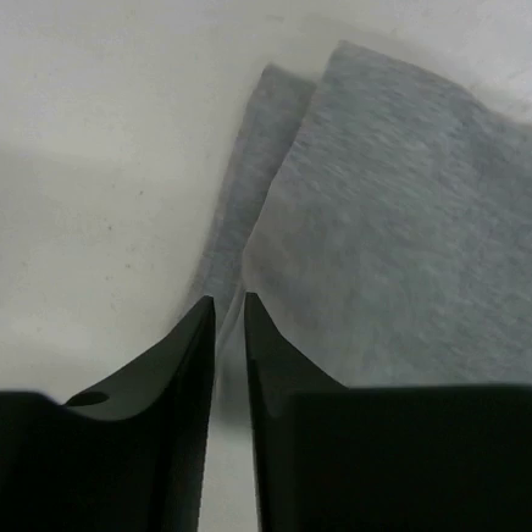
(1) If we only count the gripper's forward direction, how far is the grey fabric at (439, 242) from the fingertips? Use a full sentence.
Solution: For the fingertips to be even with the grey fabric at (439, 242), the arm must advance 5.4 cm.
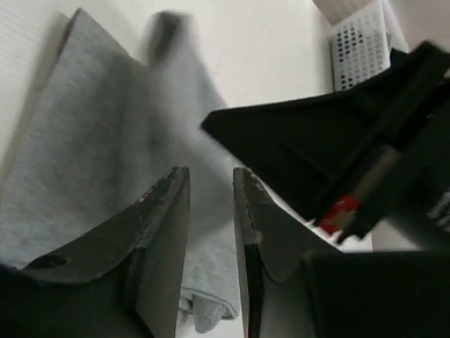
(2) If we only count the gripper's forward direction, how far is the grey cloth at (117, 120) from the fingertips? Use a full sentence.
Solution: For the fingertips to be even with the grey cloth at (117, 120), the arm must advance 13.5 cm.
